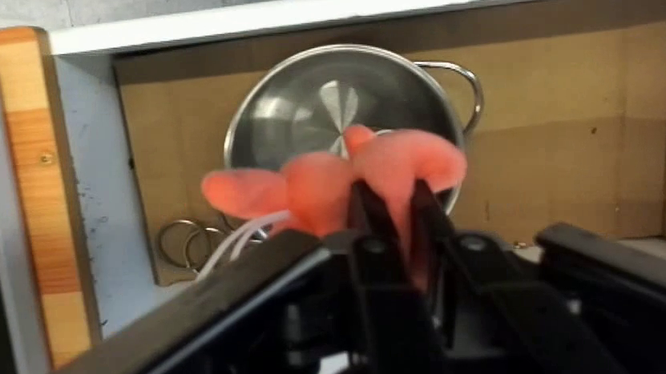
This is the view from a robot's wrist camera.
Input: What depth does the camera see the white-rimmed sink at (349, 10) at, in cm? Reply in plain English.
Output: The range from the camera to the white-rimmed sink at (349, 10) is 25.4 cm.
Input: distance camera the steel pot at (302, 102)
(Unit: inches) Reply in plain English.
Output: Relative to the camera, the steel pot at (302, 102) sits at a depth of 12.1 in.
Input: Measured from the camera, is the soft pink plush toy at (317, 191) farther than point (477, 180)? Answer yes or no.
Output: no
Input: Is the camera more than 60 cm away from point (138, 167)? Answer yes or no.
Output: no
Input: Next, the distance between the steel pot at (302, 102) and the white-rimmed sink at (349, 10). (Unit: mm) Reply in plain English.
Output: The real-world distance between the steel pot at (302, 102) and the white-rimmed sink at (349, 10) is approximately 66 mm.
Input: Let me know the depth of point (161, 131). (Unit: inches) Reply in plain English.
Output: Point (161, 131) appears at a camera distance of 13.6 in.
